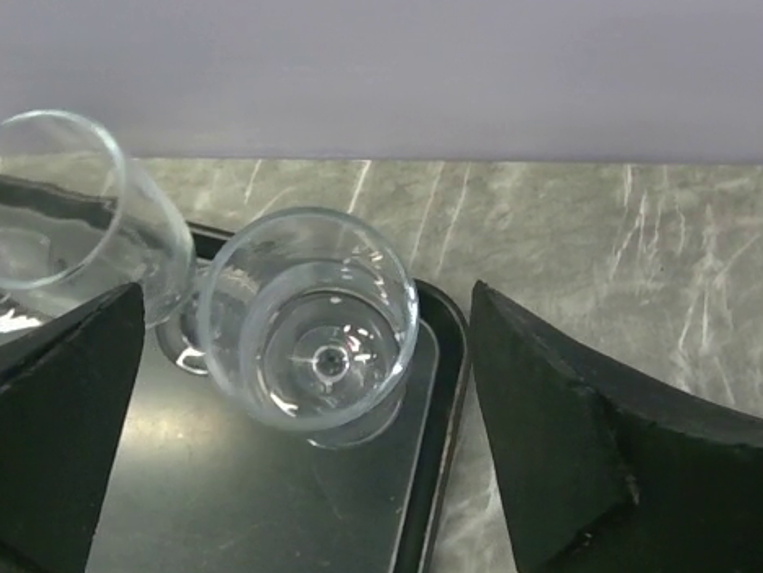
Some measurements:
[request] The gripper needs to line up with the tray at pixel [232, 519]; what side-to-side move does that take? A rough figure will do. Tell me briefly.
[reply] About 45 mm to the left, I think.
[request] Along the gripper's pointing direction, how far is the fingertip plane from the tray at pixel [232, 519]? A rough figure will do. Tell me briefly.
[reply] Roughly 16 mm ahead of the tips.
